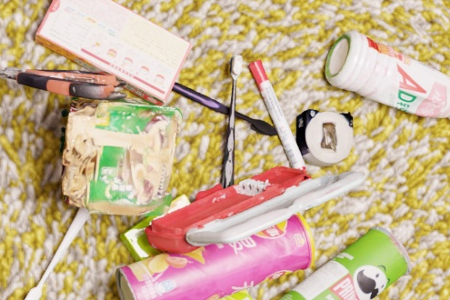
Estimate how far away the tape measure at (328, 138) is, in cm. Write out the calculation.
Edge pixels: (324, 111), (324, 166)
Physical size across the view ≈ 6.6 cm
Size in the image = 166 - 111 = 55 px
Focal length ≈ 830 px
Depth = focal length * physical size / size in the image = 830 * 6.6 / 55 = 99.6 cm
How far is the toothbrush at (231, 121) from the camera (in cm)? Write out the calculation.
Edge pixels: (236, 54), (227, 187)
Physical size across the view ≈ 15.4 cm
Size in the image = sqrt((236 - 227)^2 + (187 - 54)^2) = 133 px
Depth = focal length * physical size / size in the image = 830 * 15.4 / 133 = 96.1 cm
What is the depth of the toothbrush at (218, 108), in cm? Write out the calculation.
Edge pixels: (174, 84), (277, 135)
Physical size across the view ≈ 13.3 cm
Size in the image = sqrt((277 - 174)^2 + (135 - 84)^2) = 115 px
Depth = focal length * physical size / size in the image = 830 * 13.3 / 115 = 96.0 cm
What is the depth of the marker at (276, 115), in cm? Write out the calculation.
Edge pixels: (254, 61), (299, 169)
Physical size across the view ≈ 14.0 cm
Size in the image = sqrt((299 - 254)^2 + (169 - 61)^2) = 117 px
Depth = focal length * physical size / size in the image = 830 * 14.0 / 117 = 99.3 cm
